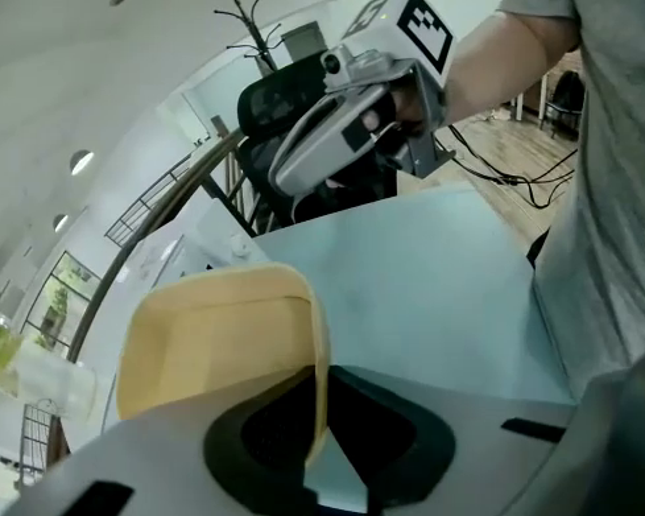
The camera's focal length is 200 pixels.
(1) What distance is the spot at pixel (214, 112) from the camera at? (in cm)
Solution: Around 344.9 centimeters.
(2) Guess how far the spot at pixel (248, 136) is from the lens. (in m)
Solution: Around 0.563 meters.
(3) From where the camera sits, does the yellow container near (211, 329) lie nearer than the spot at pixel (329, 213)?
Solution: Yep.
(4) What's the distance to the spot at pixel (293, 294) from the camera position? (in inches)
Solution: Around 5.5 inches.
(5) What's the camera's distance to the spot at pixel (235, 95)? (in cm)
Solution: Around 335.8 centimeters.
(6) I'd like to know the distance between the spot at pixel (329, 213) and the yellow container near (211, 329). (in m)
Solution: Around 0.592 meters.
